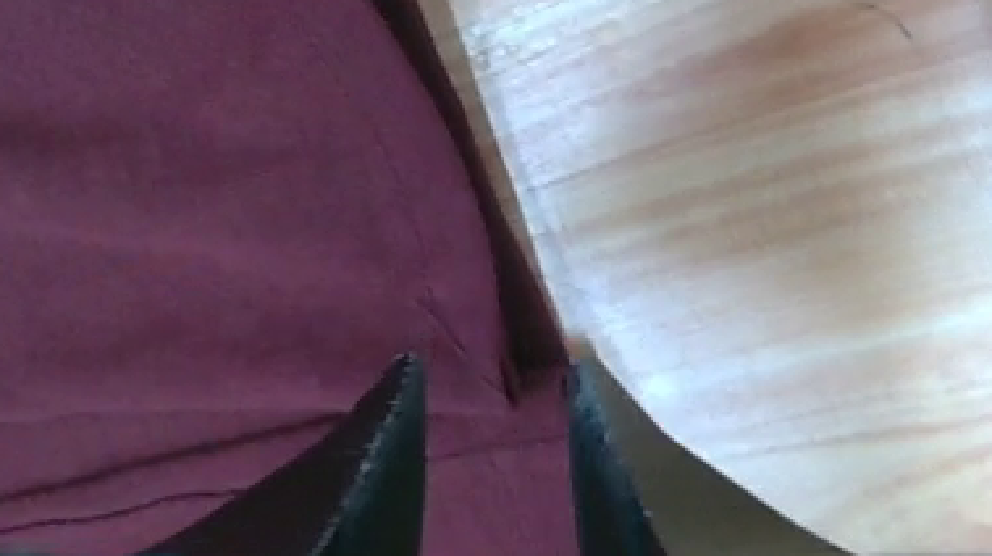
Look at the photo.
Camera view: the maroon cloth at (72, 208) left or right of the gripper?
left
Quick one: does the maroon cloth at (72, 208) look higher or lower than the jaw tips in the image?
higher
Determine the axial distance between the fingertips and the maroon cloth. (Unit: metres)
0.056 meters
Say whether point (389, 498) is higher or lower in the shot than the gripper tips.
lower
